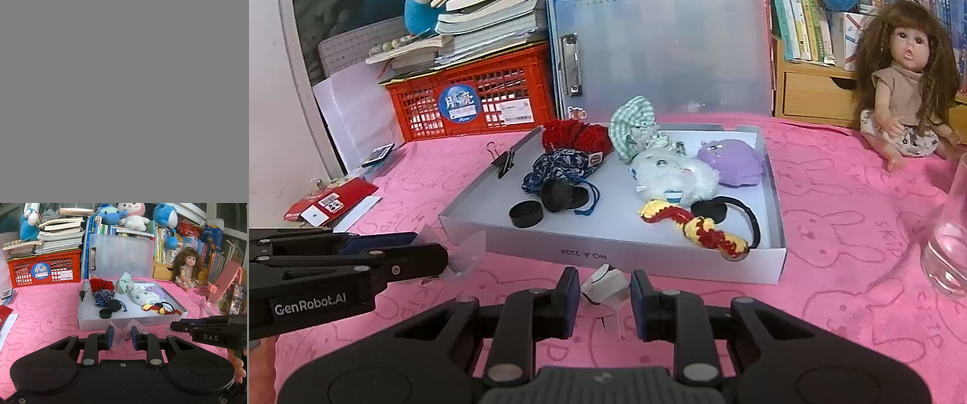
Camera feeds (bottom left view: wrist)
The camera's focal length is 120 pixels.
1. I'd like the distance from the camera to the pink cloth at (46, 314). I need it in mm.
Roughly 272 millimeters.
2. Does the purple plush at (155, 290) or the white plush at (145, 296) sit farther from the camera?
The purple plush is deeper.
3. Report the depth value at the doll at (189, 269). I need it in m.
It's roughly 0.563 meters from the lens.
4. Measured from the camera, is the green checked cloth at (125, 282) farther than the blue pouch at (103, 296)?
yes
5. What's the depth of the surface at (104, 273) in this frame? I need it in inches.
The camera is 19.9 inches from the surface at (104, 273).
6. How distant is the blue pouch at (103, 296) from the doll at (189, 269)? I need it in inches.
roughly 20.4 inches
